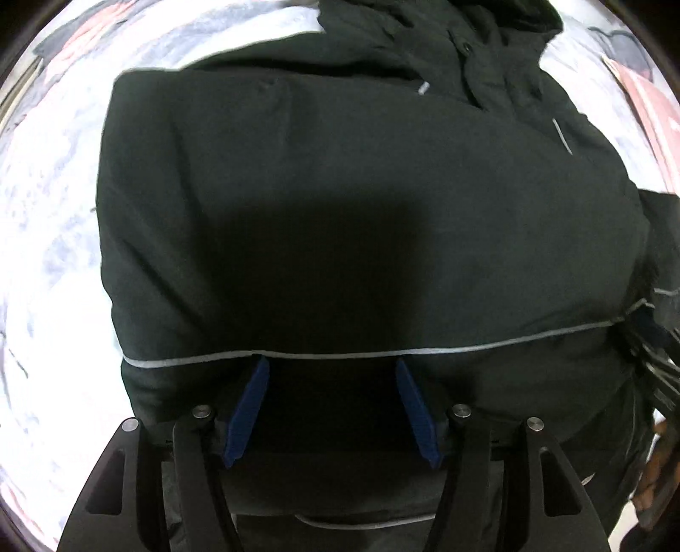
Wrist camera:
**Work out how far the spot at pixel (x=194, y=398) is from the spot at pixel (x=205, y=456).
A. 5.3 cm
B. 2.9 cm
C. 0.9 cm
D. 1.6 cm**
A

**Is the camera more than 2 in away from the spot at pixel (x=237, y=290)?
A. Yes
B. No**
A

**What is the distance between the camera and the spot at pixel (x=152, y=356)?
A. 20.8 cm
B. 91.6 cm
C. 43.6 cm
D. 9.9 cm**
D

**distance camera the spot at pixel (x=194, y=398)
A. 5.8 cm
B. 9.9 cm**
B

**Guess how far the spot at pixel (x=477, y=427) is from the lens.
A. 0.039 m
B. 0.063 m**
B

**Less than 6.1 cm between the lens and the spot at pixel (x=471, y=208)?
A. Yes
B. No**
B

